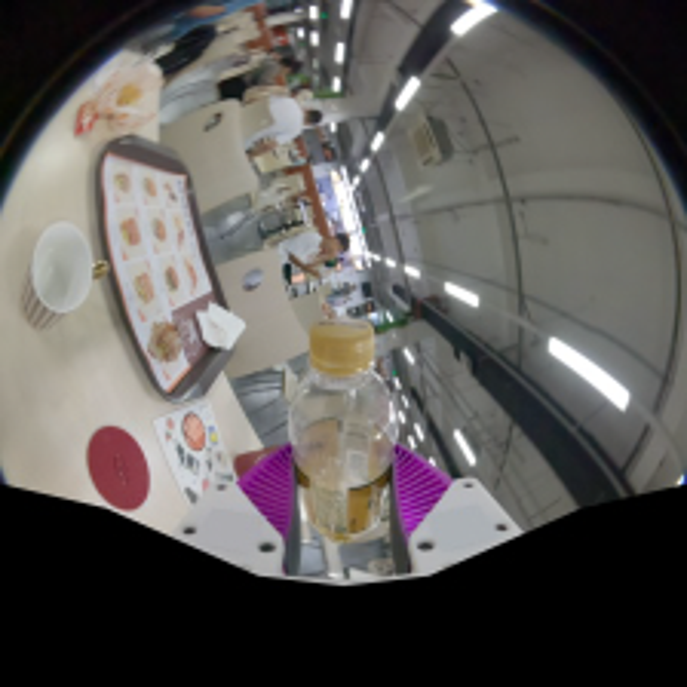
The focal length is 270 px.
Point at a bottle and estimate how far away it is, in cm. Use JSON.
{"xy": [341, 418], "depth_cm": 9.8}
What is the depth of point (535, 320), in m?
3.067
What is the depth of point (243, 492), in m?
0.087
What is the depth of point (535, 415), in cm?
274.5
